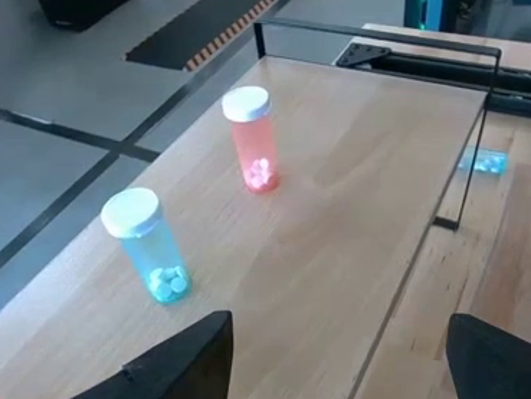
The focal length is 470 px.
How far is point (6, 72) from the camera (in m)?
2.69
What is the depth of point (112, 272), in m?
0.27
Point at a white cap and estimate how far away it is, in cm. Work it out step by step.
Pixel: (243, 104)
Endpoints: (222, 104), (269, 104)
Size in pixels = 269 − 222 = 47 px
Physical size ≈ 2.7 cm
Distance from the camera = focal length × physical size / size in pixels = 470 × 2.7 / 47 = 27.0 cm
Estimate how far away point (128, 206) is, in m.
0.21
